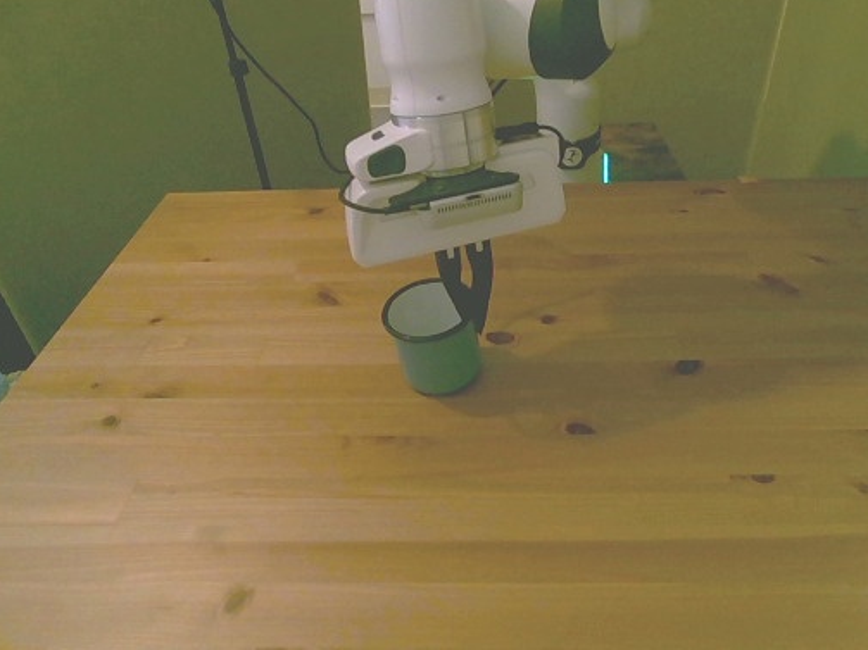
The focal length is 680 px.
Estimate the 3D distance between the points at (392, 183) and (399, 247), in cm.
6.2
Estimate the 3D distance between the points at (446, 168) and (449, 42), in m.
0.100
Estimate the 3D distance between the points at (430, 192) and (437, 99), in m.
0.087
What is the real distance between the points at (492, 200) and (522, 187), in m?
0.030
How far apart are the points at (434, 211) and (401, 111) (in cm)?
9.2
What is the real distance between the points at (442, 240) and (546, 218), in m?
0.099
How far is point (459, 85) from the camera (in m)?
0.534
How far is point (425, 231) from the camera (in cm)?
59.2
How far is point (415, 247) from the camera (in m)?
0.594
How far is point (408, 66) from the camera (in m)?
0.526
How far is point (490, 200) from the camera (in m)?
0.599
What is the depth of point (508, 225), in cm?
61.2
